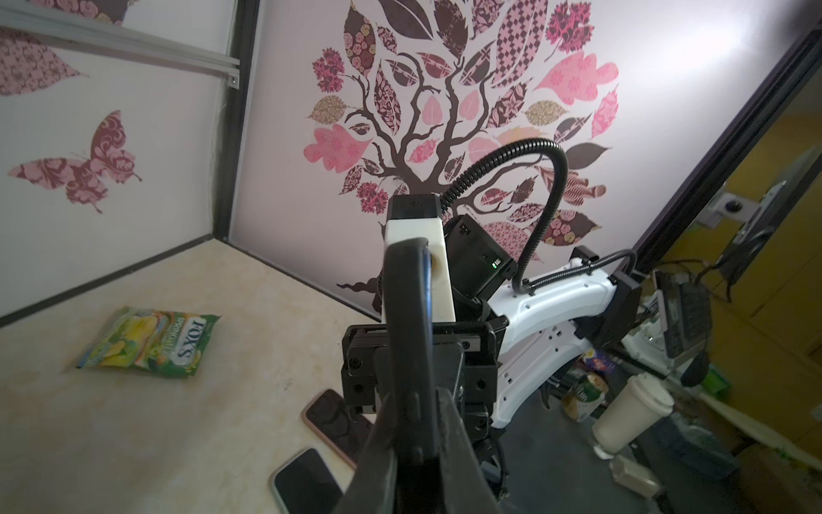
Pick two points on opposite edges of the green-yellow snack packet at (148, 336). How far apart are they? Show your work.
Physical span ≈ 10.6 cm
Edges: (145, 371), (151, 309)
Apparent span = √((151 - 145)² + (371 - 309)²) = 62 px
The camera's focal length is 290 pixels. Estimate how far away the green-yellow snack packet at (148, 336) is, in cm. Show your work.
Distance = focal length · physical span / apparent span = 290 · 10.6 / 62 = 49.6 cm
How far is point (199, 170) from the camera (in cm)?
73.8
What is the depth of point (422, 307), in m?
0.07
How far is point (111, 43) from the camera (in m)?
0.45
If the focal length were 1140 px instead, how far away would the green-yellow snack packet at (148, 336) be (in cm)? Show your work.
Distance = focal length · physical span / apparent span = 1140 · 10.6 / 62 = 194.9 cm
